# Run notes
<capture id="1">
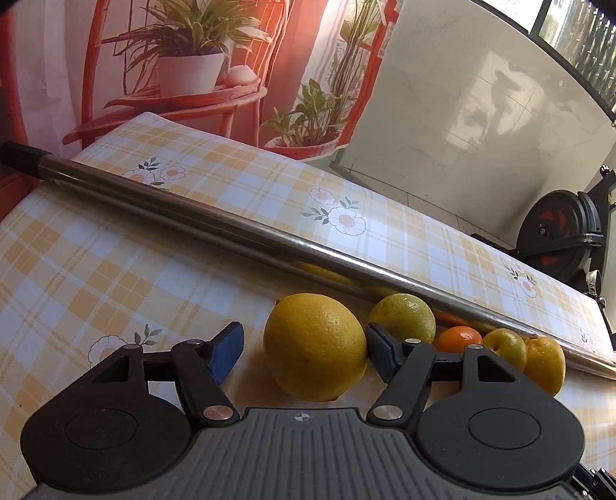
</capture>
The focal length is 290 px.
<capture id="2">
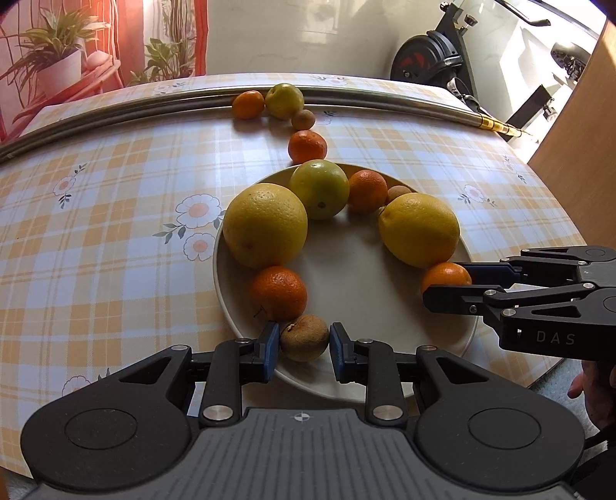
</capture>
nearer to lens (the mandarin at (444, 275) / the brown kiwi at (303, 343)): The brown kiwi.
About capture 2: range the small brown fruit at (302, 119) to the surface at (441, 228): 20.4 cm.
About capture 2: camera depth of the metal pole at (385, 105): 37.0 cm.
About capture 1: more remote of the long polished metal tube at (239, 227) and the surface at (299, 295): The long polished metal tube at (239, 227).
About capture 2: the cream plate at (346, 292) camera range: 20.1 cm.
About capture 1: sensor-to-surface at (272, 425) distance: 5.7 cm.
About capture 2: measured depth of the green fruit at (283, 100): 29.6 cm.
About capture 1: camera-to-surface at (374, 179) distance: 128.5 cm.
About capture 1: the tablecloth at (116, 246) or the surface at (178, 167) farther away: The surface at (178, 167).
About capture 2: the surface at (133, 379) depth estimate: 7.0 cm.
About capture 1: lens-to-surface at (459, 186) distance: 120.9 cm.
